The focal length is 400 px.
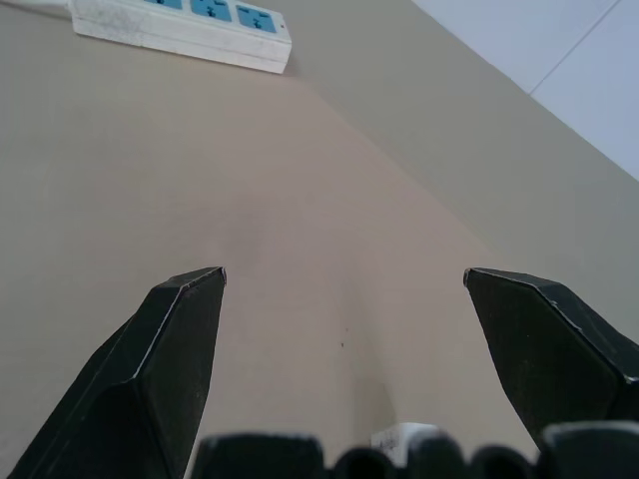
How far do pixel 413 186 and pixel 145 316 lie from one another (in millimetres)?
306

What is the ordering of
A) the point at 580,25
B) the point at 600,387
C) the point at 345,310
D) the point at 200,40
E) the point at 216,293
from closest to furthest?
the point at 600,387
the point at 216,293
the point at 345,310
the point at 200,40
the point at 580,25

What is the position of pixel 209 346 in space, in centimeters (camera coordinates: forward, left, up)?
(9.1, 2.4, -2.5)

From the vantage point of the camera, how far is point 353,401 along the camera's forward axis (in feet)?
0.654

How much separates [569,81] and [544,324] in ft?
2.147

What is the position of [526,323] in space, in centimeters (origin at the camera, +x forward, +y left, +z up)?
(7.7, -4.2, -1.7)

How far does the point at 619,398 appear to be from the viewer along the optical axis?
58 mm

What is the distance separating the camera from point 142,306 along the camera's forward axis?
7.0 cm

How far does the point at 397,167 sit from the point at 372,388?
0.211 meters

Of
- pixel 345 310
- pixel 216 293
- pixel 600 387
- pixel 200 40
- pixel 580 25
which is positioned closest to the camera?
pixel 600 387

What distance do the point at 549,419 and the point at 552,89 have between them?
0.663 meters

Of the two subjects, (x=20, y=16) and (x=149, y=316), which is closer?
(x=149, y=316)

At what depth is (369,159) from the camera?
1.138ft

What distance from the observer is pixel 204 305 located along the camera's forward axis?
0.285 feet

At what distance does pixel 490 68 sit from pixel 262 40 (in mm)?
447

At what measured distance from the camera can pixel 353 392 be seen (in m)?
0.202

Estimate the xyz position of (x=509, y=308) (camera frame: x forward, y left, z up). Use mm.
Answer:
(82, -41, -15)

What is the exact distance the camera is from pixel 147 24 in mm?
295

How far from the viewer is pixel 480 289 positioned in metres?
0.096

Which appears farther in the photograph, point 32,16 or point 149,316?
point 32,16

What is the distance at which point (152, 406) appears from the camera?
0.061 metres

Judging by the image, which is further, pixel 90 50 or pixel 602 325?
pixel 90 50

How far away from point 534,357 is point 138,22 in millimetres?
334
